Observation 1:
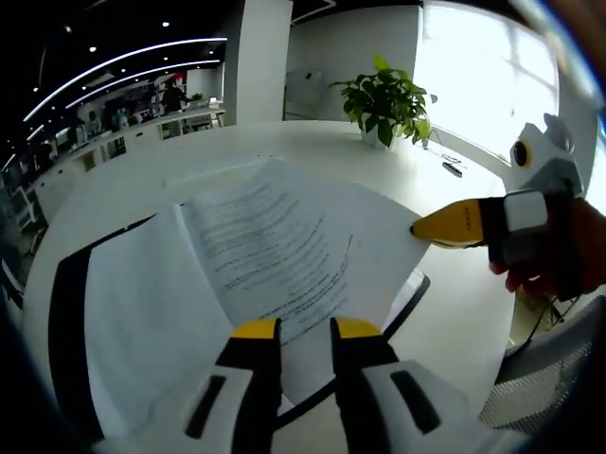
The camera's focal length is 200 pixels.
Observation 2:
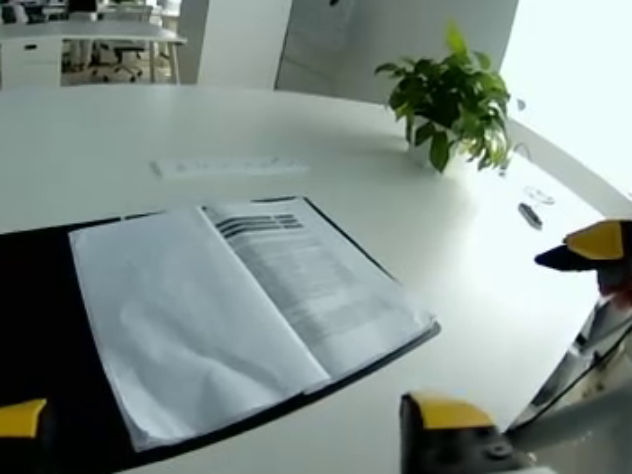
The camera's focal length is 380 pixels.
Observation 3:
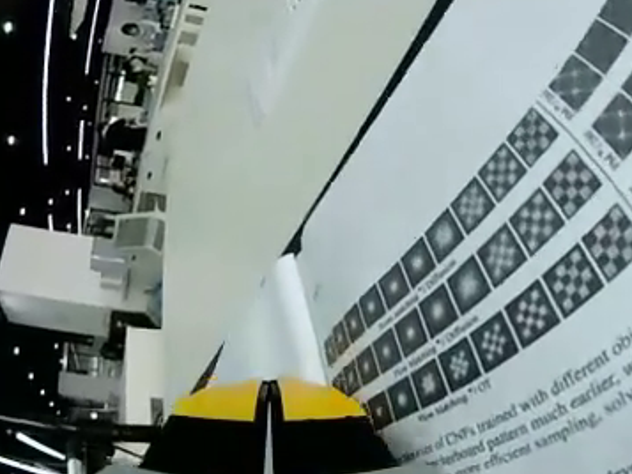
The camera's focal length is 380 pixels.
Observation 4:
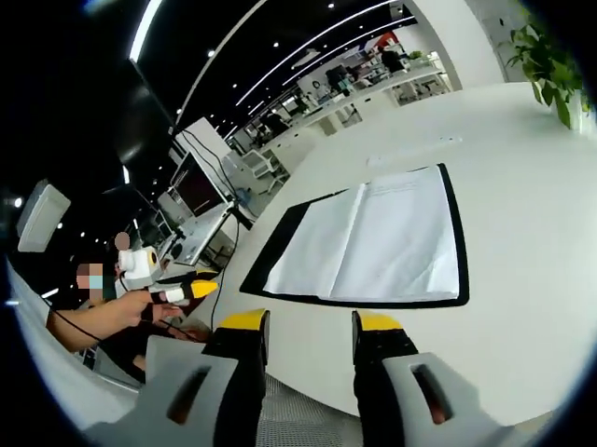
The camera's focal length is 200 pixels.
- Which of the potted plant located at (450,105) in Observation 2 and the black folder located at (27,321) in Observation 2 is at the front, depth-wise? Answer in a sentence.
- The closer one is the black folder.
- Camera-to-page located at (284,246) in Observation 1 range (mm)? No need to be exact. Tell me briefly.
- Depth: 214 millimeters.
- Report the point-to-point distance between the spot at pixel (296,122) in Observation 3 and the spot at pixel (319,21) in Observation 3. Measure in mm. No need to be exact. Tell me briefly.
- Somewhere around 54 millimeters.
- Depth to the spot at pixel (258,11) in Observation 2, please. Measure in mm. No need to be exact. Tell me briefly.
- Close to 2654 millimeters.
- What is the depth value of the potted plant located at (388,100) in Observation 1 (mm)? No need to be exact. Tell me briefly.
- Maybe 544 millimeters.
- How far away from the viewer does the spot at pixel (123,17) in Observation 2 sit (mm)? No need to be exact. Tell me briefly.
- Depth: 3502 millimeters.
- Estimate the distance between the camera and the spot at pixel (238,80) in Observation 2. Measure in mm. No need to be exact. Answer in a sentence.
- I'd say 2936 millimeters.
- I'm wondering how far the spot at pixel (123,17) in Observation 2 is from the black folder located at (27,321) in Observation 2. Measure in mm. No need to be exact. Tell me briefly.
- About 4604 millimeters, straight-line.
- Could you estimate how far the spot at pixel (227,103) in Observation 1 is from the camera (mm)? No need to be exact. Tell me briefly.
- Maybe 2320 millimeters.
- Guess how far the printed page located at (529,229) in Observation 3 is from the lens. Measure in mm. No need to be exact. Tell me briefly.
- 58 millimeters.
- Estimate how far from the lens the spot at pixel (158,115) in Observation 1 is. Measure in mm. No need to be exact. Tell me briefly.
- Depth: 2879 millimeters.
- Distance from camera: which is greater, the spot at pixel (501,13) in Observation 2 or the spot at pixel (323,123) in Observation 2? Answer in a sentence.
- The spot at pixel (501,13) in Observation 2 is the more distant one.
